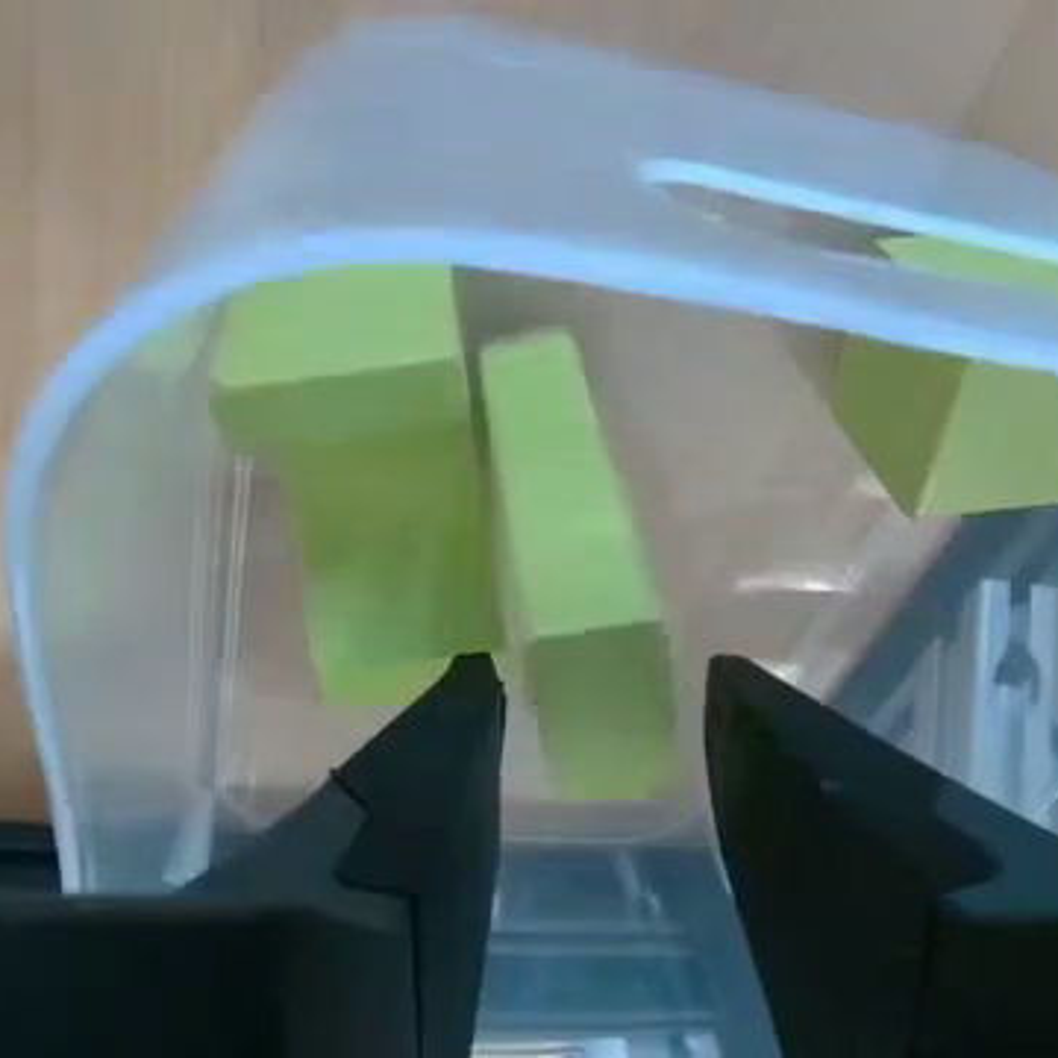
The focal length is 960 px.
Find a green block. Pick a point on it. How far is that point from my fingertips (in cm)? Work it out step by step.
Where the fingertips would meet: at (588, 705), depth ≈ 11.0 cm
Green block: at (580, 583), depth ≈ 10.0 cm
Ahead = object depth - fingertip depth = 10.0 - 11.0 = -1.0 cm
Right of the fingertips ≈ -0.2 cm
Down from the fingertips ≈ -1.4 cm
Straight-line distance = sqrt(ahead^2 + right^2 + down^2) = sqrt((-1.0)^2 + (-0.2)^2 + (-1.4)^2) = 1.7 cm
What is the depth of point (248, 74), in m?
0.12
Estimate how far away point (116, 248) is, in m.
0.13
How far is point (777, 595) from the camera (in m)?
0.20
